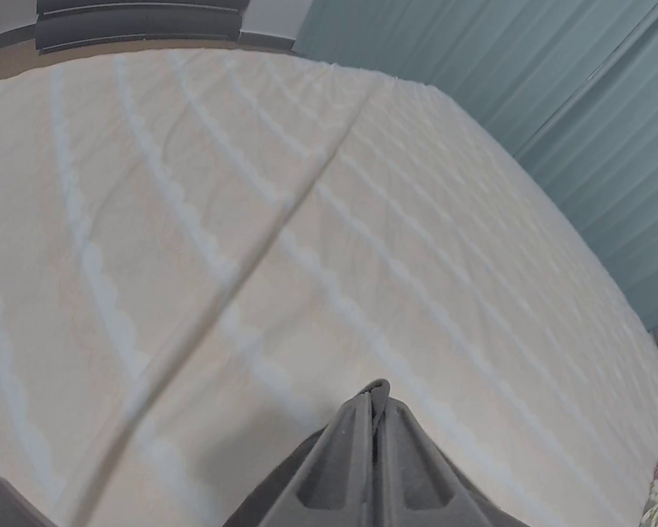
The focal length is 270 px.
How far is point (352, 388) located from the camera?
17.9 cm

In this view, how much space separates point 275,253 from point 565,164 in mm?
1431

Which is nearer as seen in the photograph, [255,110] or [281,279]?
[281,279]

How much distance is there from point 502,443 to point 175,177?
1.238 ft

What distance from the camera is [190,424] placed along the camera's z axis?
133mm

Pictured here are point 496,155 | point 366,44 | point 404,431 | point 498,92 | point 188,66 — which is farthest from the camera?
point 366,44

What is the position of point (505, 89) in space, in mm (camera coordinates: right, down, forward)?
(832, -864, 1017)

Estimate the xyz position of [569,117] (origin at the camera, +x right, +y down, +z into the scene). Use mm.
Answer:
(1074, -684, 857)

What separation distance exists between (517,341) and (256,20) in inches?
89.56

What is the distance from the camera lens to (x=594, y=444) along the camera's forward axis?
231mm

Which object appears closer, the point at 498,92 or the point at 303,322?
the point at 303,322

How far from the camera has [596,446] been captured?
230 millimetres

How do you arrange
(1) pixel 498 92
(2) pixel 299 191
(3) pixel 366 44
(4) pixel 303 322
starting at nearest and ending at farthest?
(4) pixel 303 322
(2) pixel 299 191
(1) pixel 498 92
(3) pixel 366 44

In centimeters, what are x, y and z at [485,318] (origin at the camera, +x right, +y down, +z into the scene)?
(17.5, 6.4, 27.4)

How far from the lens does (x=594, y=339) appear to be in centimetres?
37.7

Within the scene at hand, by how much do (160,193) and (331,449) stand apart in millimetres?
223

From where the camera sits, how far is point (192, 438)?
0.13m

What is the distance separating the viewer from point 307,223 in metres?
0.25

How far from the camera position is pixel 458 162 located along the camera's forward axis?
0.52m

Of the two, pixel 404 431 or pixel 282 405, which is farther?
pixel 282 405

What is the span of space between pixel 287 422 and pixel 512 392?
231mm

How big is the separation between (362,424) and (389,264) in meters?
0.20

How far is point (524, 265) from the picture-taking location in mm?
389
